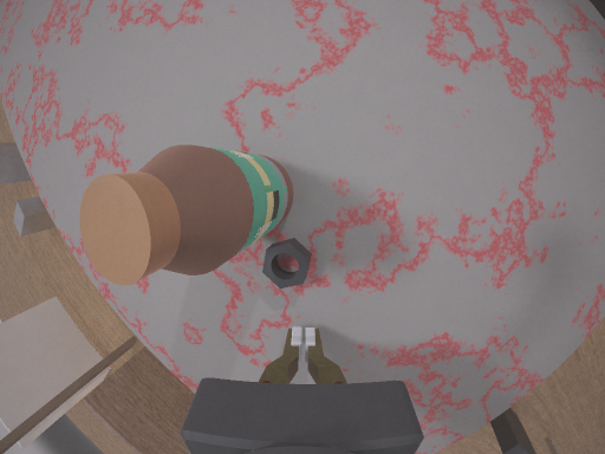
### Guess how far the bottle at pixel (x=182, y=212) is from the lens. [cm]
7.4 centimetres

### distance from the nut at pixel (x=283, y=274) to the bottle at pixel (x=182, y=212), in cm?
10.6 centimetres

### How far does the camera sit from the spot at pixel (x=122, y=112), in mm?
181 millimetres

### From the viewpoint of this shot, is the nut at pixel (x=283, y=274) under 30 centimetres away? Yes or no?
yes

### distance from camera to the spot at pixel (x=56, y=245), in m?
1.529 metres

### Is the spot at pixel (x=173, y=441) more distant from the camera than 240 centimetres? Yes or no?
no

